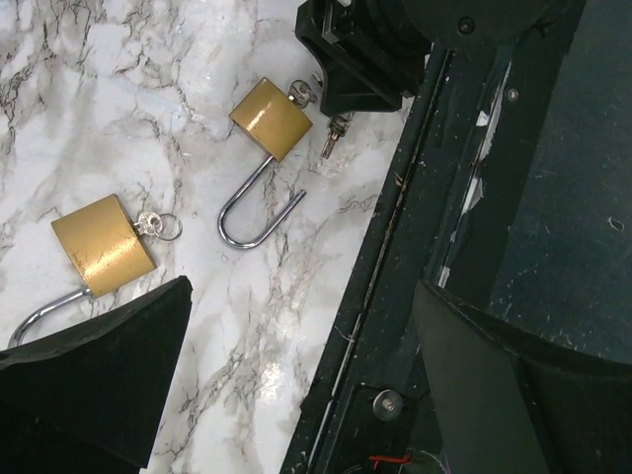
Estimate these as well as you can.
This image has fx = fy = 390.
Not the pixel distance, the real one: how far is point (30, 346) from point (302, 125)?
279 millimeters.
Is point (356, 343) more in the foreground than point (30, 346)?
No.
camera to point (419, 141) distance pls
379 millimeters.
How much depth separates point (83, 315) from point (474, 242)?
87 millimeters.
